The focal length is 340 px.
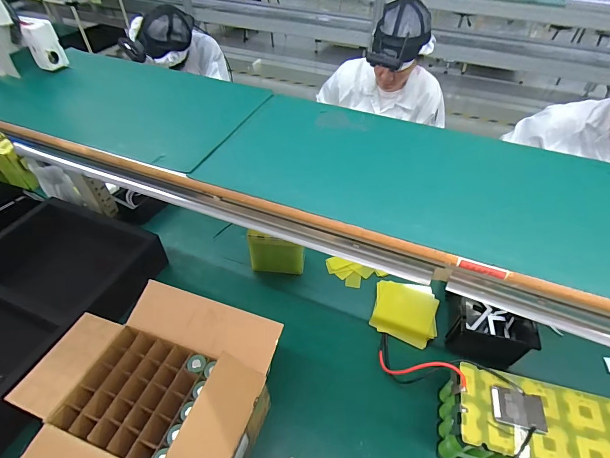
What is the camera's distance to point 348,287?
89.2cm

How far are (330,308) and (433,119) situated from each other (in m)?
0.786

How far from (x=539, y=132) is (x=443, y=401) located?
2.898 ft

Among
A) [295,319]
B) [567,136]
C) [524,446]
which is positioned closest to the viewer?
[524,446]

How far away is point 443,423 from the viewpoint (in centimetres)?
66.1

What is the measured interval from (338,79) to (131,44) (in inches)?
28.31

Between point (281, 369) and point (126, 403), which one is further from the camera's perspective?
point (281, 369)

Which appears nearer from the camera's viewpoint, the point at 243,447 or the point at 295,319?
the point at 243,447

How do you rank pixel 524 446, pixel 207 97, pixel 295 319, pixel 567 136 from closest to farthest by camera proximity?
pixel 524 446, pixel 207 97, pixel 295 319, pixel 567 136

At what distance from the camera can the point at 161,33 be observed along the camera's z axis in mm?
1200

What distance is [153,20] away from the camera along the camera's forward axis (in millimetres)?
1196

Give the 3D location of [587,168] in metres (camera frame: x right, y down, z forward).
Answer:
(0.447, -0.095, 0.544)

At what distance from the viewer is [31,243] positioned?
856 mm

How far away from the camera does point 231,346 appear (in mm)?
615

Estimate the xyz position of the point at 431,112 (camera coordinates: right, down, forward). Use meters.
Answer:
(0.436, -0.400, 1.192)

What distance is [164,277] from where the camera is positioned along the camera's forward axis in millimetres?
892

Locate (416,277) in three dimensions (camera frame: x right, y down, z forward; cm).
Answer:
(16.3, 7.2, 49.6)

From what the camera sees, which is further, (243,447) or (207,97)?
(207,97)

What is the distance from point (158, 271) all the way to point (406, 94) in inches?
37.71

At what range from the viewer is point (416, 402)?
0.692 m

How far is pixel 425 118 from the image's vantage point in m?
1.202

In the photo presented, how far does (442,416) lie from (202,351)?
485 mm

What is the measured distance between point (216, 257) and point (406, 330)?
540 mm
